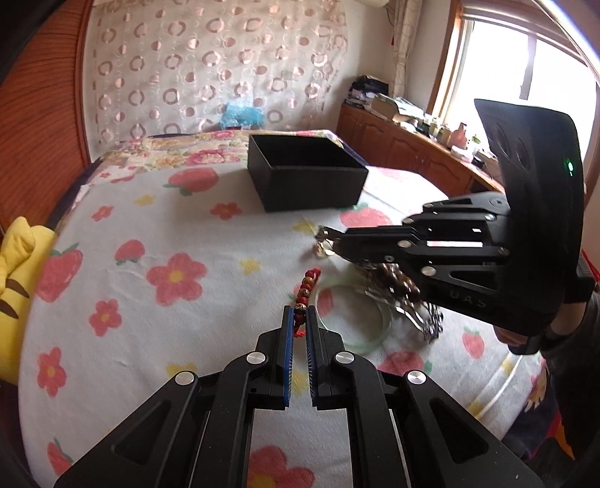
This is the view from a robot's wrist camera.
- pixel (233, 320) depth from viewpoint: 6 inches.
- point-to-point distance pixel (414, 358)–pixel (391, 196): 11 inches.
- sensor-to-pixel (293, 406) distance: 5 inches.
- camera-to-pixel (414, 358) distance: 6 inches.
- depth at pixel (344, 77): 68 inches.
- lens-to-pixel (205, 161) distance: 38 inches.
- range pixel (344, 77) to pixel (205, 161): 68 inches.
